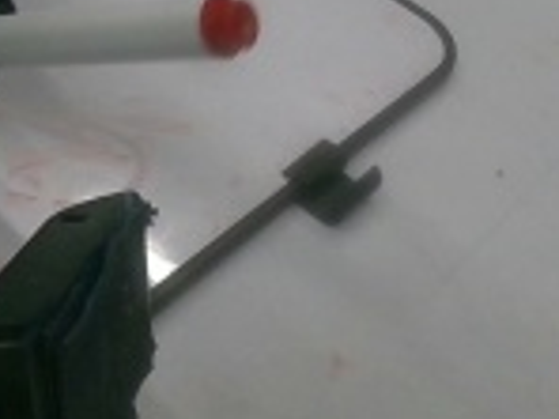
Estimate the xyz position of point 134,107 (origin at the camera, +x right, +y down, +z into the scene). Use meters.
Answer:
(-0.036, -0.025, 0.207)

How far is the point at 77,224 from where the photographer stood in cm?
9.1

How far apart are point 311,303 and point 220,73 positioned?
0.234ft

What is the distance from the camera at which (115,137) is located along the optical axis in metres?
0.200

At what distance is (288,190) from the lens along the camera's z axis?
0.649 feet

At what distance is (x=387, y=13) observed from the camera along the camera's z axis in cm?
24.7

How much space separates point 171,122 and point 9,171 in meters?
0.040

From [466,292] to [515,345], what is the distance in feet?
0.054

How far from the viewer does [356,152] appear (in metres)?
0.211

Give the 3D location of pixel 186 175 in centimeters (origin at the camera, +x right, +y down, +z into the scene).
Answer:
(-2.2, -0.8, 19.6)

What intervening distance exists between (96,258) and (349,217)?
4.75 inches

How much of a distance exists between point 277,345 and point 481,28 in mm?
133

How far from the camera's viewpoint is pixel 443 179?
0.697 ft

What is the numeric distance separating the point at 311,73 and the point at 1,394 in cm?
16.8

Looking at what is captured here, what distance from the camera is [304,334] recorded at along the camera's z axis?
0.178m

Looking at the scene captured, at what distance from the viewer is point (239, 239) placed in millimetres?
189

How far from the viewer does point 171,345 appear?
17.2 centimetres

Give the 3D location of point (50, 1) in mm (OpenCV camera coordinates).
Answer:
(-62, -56, 227)
